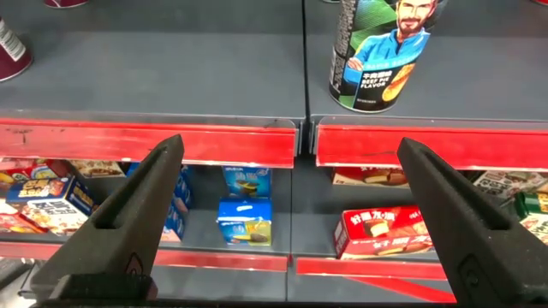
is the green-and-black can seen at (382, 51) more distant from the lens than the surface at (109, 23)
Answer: no
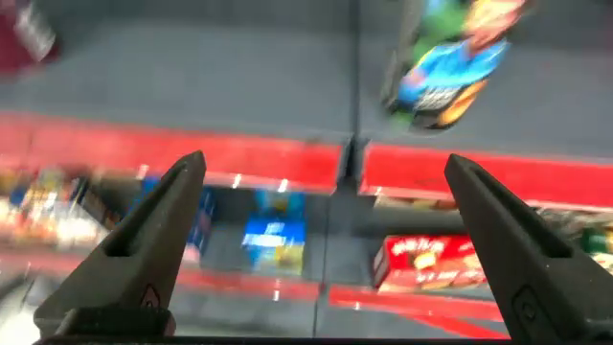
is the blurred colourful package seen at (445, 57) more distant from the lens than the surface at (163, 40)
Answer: no
